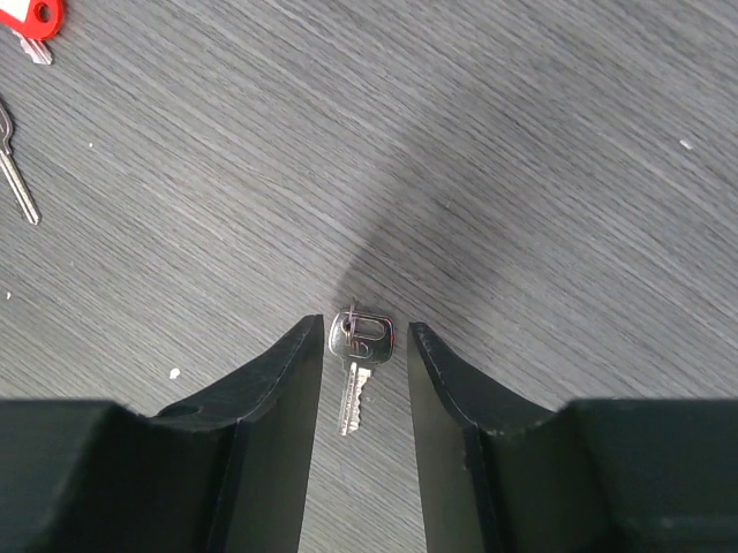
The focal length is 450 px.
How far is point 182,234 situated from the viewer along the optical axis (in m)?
0.174

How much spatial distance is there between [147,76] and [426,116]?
0.103 metres

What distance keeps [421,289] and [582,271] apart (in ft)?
0.184

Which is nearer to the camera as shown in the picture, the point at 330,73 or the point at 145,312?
the point at 330,73

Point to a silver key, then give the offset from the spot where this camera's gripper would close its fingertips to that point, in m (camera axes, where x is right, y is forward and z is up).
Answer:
[358,361], offset (-0.002, 0.024, -0.015)

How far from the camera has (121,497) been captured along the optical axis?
37 millimetres

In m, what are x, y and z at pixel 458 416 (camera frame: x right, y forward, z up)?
(0.013, 0.069, -0.022)

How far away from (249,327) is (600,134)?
0.143 metres

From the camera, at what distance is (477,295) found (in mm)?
162

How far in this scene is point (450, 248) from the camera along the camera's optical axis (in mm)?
160

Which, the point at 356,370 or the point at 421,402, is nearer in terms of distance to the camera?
the point at 421,402

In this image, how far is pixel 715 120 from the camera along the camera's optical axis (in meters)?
0.140

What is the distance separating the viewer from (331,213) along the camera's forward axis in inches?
6.46

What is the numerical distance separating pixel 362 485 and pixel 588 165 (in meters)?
0.149

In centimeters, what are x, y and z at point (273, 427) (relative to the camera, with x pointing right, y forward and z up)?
(-1.6, 7.6, -2.6)

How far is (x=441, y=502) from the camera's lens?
0.265 ft

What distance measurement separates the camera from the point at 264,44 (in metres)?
0.155

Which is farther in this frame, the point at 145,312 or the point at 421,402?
the point at 145,312
